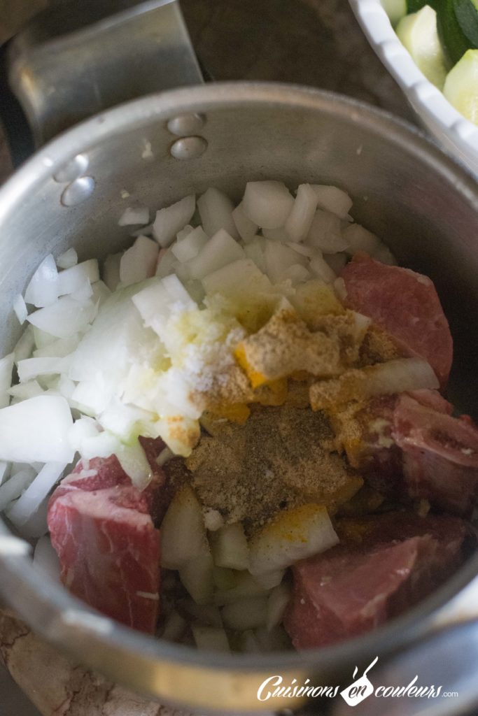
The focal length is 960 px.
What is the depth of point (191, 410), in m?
0.36
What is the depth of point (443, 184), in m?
0.34
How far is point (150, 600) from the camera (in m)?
0.34
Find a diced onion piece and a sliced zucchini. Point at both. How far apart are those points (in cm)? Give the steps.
Diced onion piece: pixel (374, 382), depth: about 36.4 cm
Sliced zucchini: pixel (424, 43), depth: about 40.3 cm
Offset across the image: about 14.3 cm
Depth offset = 40.3 - 36.4 = 3.9 cm
Distance = sqrt(offset across the image^2 + depth offset^2) = sqrt(14.3^2 + 3.9^2) = 14.8 cm
